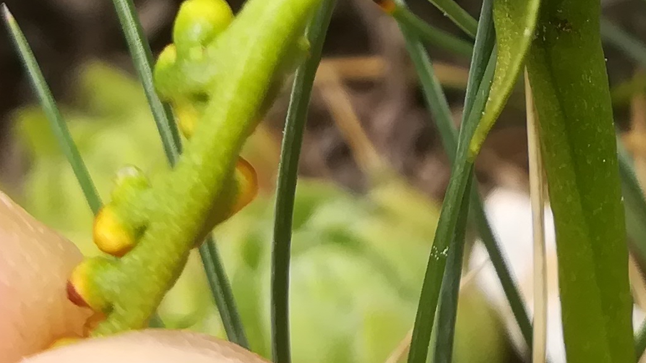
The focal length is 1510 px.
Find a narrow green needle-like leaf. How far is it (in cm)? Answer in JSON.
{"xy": [53, 114], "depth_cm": 7.1}
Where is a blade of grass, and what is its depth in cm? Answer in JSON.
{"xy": [445, 305], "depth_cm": 6.7}
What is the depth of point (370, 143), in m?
0.115
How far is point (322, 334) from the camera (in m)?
0.093
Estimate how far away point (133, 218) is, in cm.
5.0
